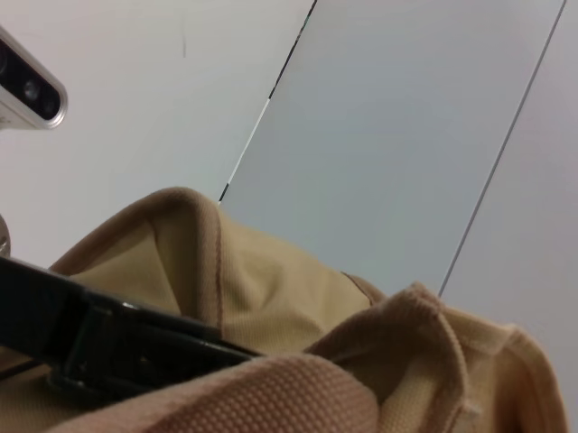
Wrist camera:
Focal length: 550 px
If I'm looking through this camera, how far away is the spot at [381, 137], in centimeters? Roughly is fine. I'd say 71 cm.
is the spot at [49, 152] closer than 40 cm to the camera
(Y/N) N
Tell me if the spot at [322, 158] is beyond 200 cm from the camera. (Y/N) N
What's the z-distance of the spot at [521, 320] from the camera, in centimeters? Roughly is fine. It's roughly 55 cm from the lens.
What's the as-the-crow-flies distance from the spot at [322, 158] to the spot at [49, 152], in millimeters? ~346 mm
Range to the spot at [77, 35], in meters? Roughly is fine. I'd say 0.65 m.
